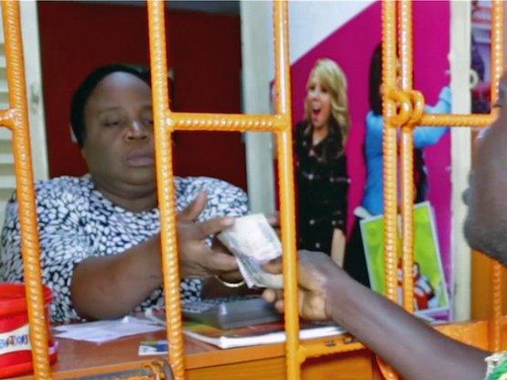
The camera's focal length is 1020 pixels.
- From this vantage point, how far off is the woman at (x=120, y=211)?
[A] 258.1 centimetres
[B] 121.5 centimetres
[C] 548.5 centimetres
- A
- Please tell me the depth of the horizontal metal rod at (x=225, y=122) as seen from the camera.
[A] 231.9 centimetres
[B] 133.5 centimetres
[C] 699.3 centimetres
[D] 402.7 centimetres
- B
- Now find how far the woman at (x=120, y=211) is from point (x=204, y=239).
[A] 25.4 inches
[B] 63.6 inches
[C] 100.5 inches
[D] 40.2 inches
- D
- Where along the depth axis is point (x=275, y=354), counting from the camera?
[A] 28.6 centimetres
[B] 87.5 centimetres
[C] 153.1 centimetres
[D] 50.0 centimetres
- C
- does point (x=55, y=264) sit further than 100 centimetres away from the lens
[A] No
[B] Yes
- B
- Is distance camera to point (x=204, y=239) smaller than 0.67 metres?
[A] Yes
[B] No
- B
